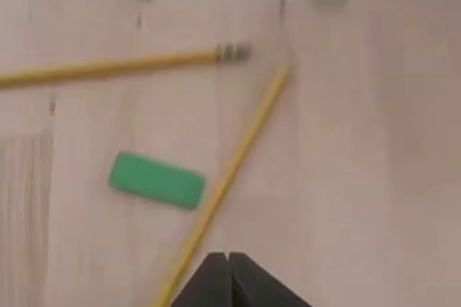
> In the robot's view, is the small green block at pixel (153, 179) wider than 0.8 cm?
Yes.
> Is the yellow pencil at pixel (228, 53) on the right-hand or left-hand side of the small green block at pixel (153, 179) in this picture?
Right.
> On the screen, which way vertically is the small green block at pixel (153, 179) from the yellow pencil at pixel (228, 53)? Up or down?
Down.
